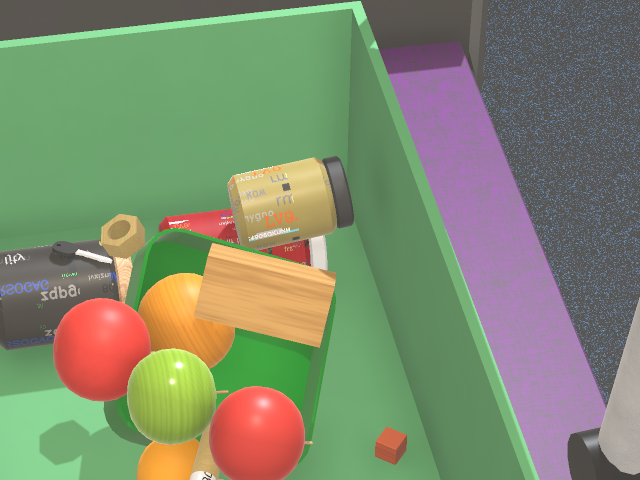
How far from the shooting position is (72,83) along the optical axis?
2081mm

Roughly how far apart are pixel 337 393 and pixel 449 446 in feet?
0.512

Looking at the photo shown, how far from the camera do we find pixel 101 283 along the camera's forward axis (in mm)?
2030

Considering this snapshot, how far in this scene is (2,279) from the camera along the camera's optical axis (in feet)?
6.629

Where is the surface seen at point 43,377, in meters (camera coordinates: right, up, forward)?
(-0.238, -0.118, 2.050)

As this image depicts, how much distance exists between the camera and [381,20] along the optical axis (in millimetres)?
2384

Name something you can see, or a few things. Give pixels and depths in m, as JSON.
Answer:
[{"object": "nut", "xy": [120, 229], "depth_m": 1.980}]

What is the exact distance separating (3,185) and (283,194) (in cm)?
28.1

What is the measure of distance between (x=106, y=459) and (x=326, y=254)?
0.275m

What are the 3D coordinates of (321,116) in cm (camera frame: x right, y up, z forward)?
(0.1, 11.2, 216.5)

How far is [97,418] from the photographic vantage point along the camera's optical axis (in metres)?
2.015

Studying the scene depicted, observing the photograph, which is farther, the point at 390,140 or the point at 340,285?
the point at 340,285

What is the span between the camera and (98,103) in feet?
6.895

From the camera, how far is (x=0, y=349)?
2.075 metres

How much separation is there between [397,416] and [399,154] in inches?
8.95

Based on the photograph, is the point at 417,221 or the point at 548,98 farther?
the point at 548,98

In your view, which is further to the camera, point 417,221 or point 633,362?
point 417,221

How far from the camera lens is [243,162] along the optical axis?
2.182 metres
